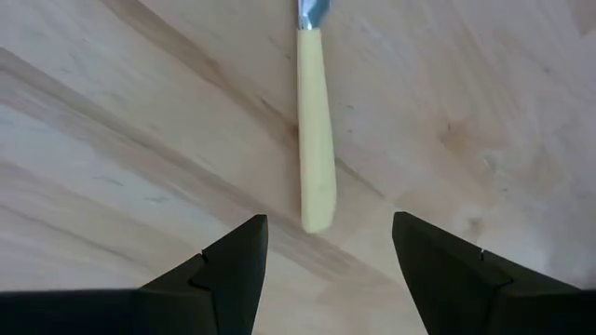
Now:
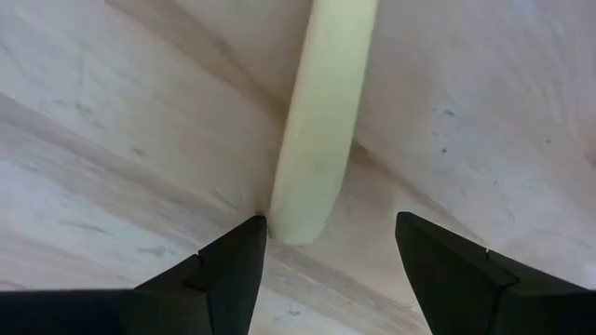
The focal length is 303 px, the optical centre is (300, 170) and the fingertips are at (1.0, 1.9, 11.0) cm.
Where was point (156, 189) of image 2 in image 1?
[159, 151]
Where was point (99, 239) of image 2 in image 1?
[116, 189]
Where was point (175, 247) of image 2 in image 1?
[172, 196]
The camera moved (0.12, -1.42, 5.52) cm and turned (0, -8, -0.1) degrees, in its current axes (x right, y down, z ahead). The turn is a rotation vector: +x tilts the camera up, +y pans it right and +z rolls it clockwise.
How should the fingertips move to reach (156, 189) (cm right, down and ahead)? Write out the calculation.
Match in image 1: (159, 151)
Lens distortion: small
Corrected for the turn = (159, 151) rotated by (0, 8, 0.1) degrees = (208, 152)
Shift in x = 208 - 156 = 52 px
Pixels from centre = 208 - 300 = -92 px
Depth = (focal length * move right - pixels from centre * move ahead) / shift = (303 * 0.12 - (-92) * 5.52) / 52 = (36.36 - (-507.84)) / 52 = 544.2 / 52 = 10.5 cm
Right of the camera = (x - centre x) * depth / focal length = (156 - 300) * 10.5 / 303 = -5.0 cm
Down from the camera = (y - centre y) * depth / focal length = (189 - 170) * 10.5 / 303 = 0.7 cm
Offset = (right, down, depth) - fingertips = (-5.0, 0.7, 10.5) - (1.0, 1.9, 11.0) = (-6.0, -1.2, -0.5) cm
Between the fingers? no
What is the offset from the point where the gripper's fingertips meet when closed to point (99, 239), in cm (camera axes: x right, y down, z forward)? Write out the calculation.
Match in image 1: (116, 189)
Lens distortion: small
Corrected for the turn = (116, 189) rotated by (0, 8, 0.1) degrees = (170, 187)
Shift in x = 170 - 99 = 71 px
Pixels from centre = 170 - 300 = -130 px
Depth = (focal length * move right - pixels from centre * move ahead) / shift = (303 * 0.12 - (-130) * 5.52) / 71 = (36.36 - (-717.6)) / 71 = 753.96 / 71 = 10.6 cm
Right of the camera = (x - centre x) * depth / focal length = (99 - 300) * 10.6 / 303 = -7.0 cm
Down from the camera = (y - centre y) * depth / focal length = (239 - 170) * 10.6 / 303 = 2.4 cm
Offset = (right, down, depth) - fingertips = (-7.0, 2.4, 10.6) - (1.0, 1.9, 11.0) = (-8.0, 0.5, -0.4) cm
Between the fingers? no
